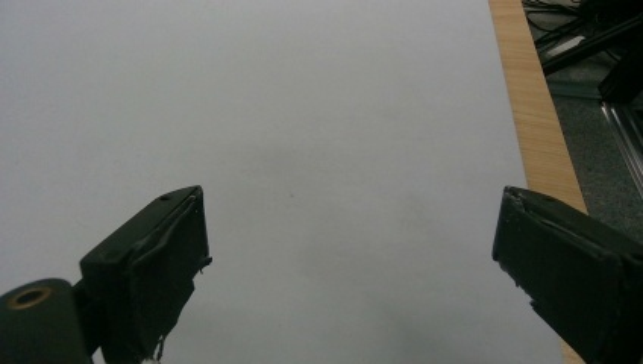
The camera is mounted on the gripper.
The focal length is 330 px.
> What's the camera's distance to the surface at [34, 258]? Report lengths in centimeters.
15.0cm
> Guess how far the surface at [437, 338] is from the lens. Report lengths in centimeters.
13.1cm
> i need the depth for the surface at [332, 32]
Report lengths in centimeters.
25.2cm
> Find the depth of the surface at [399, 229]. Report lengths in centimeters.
15.8cm
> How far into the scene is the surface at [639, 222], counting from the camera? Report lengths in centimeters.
87.1cm
